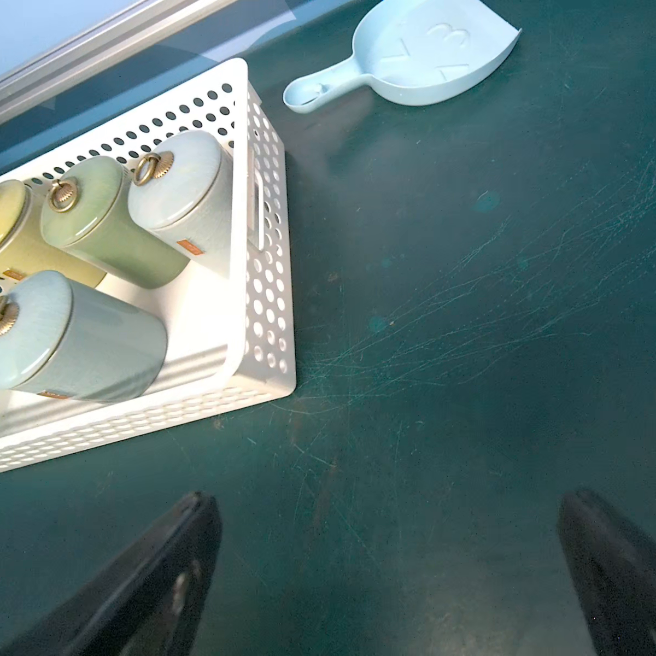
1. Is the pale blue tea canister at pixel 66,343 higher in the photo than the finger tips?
Yes
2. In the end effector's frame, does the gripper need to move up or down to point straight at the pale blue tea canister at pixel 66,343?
Down
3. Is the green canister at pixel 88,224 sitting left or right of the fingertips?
Left
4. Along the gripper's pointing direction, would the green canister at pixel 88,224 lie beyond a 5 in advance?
Yes
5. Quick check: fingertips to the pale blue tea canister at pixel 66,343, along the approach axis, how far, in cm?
15.5 cm
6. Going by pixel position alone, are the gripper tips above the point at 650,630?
Yes
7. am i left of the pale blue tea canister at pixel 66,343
No
